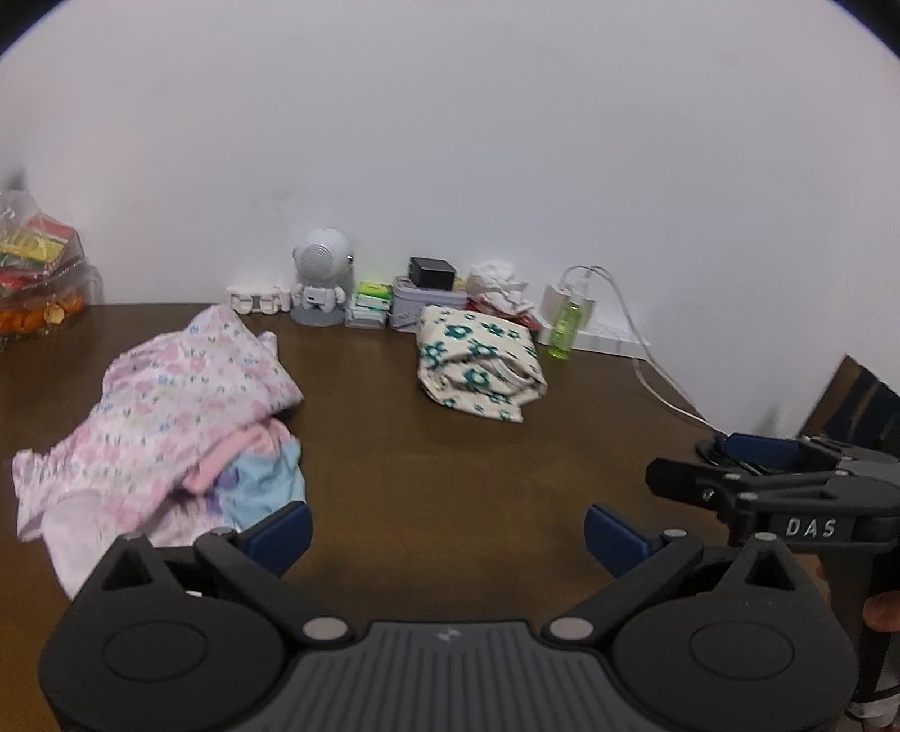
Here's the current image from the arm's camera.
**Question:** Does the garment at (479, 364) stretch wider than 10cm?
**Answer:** Yes

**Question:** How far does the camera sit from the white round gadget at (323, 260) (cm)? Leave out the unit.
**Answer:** 51.3

